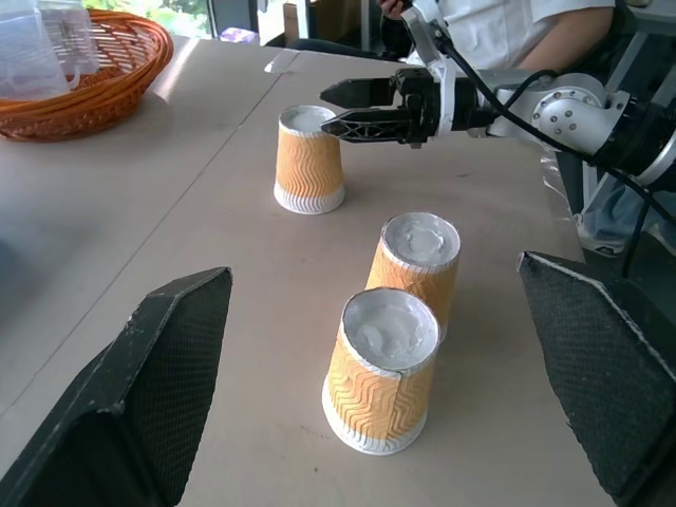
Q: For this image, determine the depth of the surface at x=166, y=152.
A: roughly 460 mm
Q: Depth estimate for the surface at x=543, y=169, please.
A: roughly 472 mm
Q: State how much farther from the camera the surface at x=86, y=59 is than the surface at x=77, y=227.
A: roughly 136 mm
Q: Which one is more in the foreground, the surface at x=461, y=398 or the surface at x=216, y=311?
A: the surface at x=216, y=311
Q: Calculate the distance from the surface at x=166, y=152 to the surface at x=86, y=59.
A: roughly 180 mm
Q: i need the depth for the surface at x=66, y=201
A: roughly 396 mm
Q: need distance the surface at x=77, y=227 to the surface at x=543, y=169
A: roughly 483 mm
